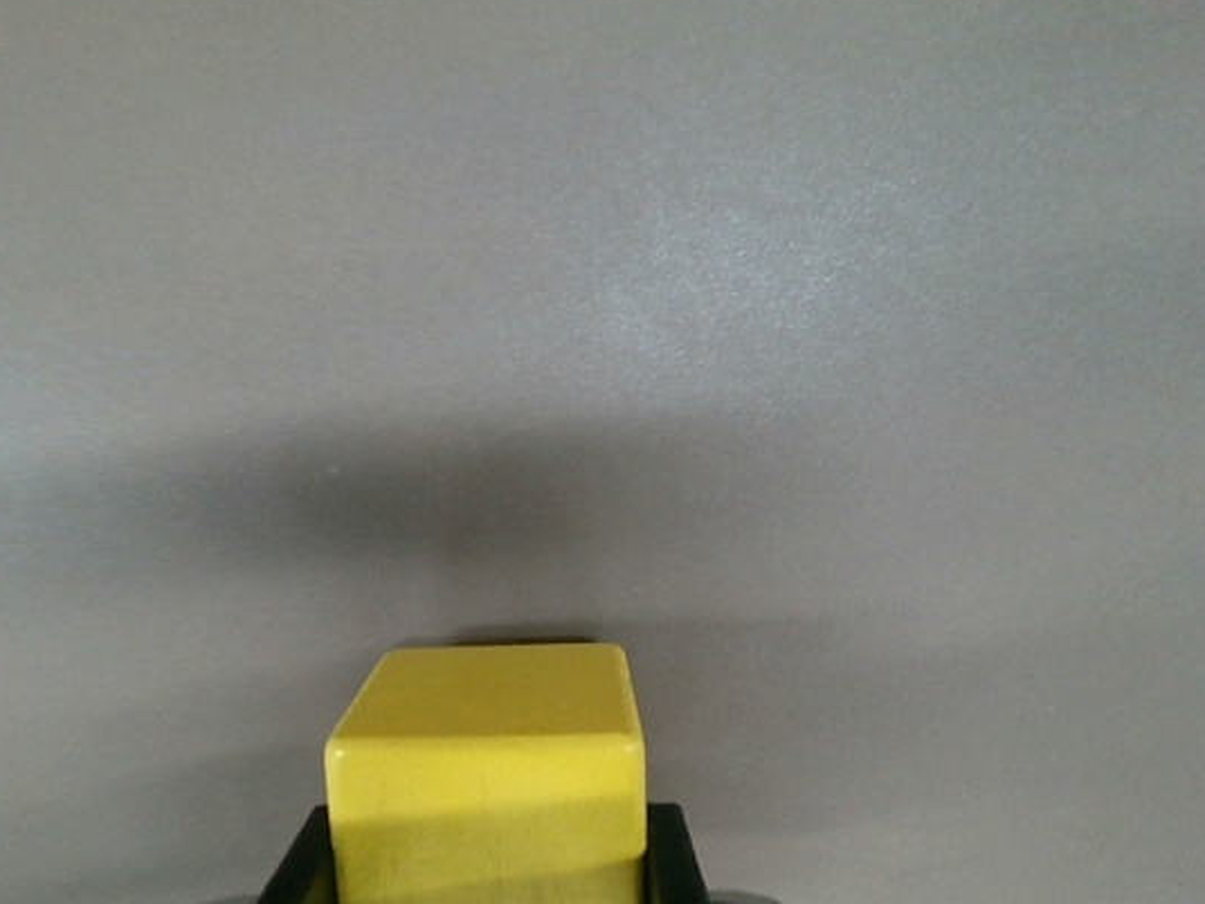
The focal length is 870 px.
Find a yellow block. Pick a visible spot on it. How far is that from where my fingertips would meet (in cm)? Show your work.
Where the fingertips would meet: pixel (496, 846), depth ≈ 16.4 cm
Yellow block: pixel (482, 763), depth ≈ 13.2 cm
Forward = object depth − fingertip depth = 13.2 − 16.4 = -3.2 cm
Right of the fingertips ≈ 0.0 cm
Down from the fingertips ≈ -2.4 cm
Distance = √(forward² + right² + down²) = √((-3.2)² + 0.0² + (-2.4)²) = 4.0 cm
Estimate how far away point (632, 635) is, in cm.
18.9
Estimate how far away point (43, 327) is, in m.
0.182
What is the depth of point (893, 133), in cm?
16.9
